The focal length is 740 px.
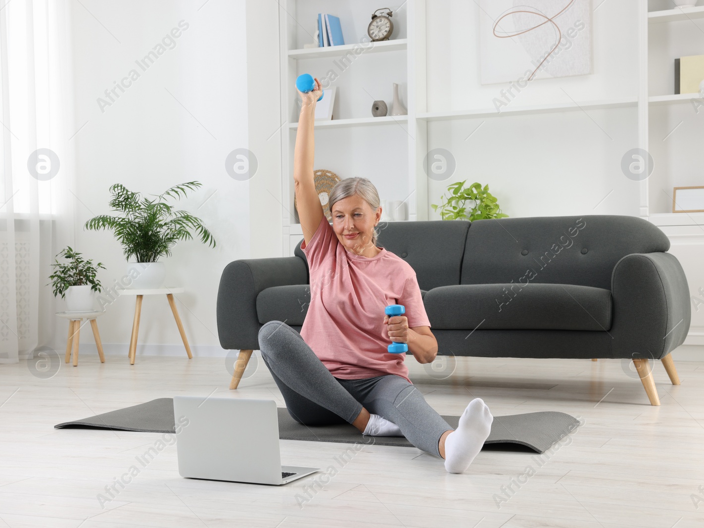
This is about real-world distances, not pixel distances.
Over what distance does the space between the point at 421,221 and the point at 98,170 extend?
7.54ft

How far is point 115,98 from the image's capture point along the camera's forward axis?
470 centimetres

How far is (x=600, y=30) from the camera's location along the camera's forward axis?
441 cm

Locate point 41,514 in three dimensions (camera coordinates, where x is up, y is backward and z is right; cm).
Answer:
(-51, -150, -64)

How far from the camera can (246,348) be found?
10.4 feet

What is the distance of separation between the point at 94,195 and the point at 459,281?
2.57 meters

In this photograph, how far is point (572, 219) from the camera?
11.0 feet

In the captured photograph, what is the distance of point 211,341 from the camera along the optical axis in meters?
4.49

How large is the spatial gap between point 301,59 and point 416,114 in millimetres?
993

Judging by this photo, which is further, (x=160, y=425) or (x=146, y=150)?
(x=146, y=150)

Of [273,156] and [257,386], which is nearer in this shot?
[257,386]

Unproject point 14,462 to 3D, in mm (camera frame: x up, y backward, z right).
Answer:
(-529, -1946, -897)

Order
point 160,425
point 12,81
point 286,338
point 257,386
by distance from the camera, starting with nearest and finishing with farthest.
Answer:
point 286,338 → point 160,425 → point 257,386 → point 12,81

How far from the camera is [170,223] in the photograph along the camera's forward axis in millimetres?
4437

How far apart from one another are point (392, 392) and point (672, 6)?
3.49m

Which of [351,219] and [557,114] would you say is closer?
[351,219]

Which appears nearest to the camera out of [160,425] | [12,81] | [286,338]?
[286,338]

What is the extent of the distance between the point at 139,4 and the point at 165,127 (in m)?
0.81

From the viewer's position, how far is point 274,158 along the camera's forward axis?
4.85 m

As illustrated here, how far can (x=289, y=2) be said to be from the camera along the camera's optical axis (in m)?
4.99

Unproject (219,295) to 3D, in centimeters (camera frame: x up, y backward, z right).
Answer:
(-14, -323, -58)

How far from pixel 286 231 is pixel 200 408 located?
10.5 ft

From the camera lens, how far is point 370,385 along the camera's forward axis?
2040 mm
